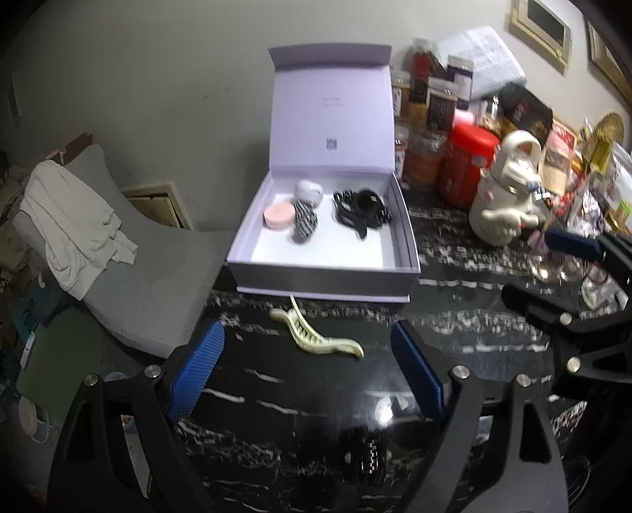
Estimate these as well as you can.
Input: How far does the open lavender box near (324, 280) lie from the point of view of this shot? Report lengths in inches.
Output: Somewhere near 10.8 inches.
Input: Depth reading at the checkered scrunchie near (304, 223)? Report lengths in inches.
Output: Approximately 13.9 inches.
Input: From the pink round case near (279, 215), how far is the open lavender box near (324, 280)? Report lengths in inches.
Output: roughly 6.0 inches
Input: Not the pixel distance, the real one: how far is the small grey case near (308, 190) from the red tin near (468, 166)? Report lengths in inches.
Output: Roughly 11.3 inches in a straight line.
